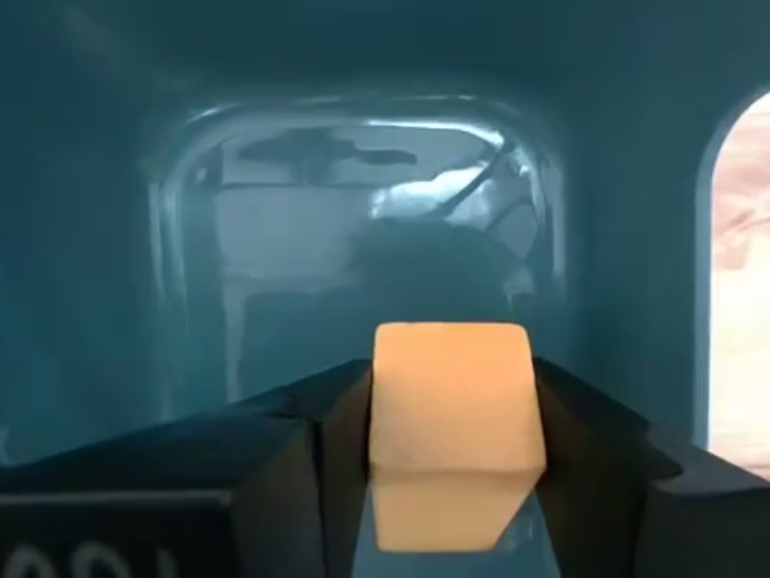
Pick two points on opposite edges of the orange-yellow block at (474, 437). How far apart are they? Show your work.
Actual span ≈ 3.0 cm
Opposite edges: (369, 437), (544, 437)
Span in pixels = 544 − 369 = 175 px
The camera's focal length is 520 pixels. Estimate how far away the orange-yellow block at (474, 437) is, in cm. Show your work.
Depth = focal length × actual span / span in pixels = 520 × 3.0 / 175 = 8.9 cm
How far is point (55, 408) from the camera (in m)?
0.124
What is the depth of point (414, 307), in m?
0.145
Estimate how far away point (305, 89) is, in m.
0.138
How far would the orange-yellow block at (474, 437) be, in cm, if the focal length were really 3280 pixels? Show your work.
Depth = focal length × actual span / span in pixels = 3280 × 3.0 / 175 = 56.2 cm
